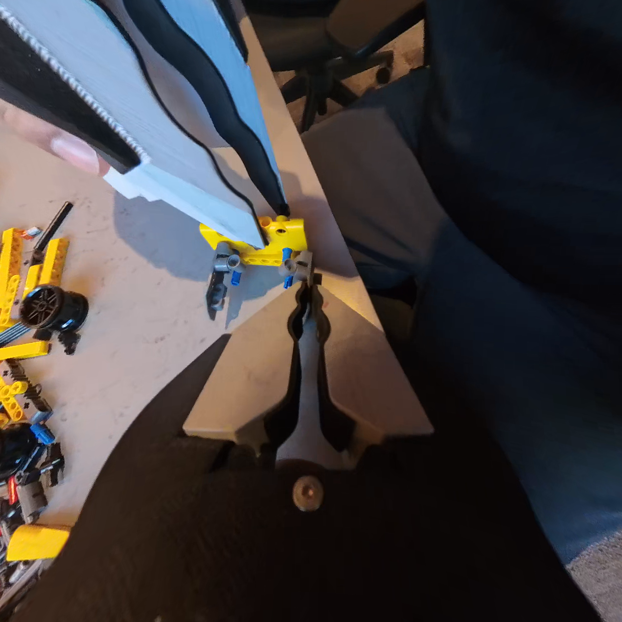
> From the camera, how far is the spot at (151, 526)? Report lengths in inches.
1.8
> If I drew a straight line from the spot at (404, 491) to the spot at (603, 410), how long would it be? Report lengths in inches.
9.6
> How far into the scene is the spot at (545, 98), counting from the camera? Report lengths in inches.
6.1
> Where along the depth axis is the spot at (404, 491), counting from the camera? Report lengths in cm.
5.0
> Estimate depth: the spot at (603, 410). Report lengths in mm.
190
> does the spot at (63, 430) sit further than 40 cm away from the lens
No
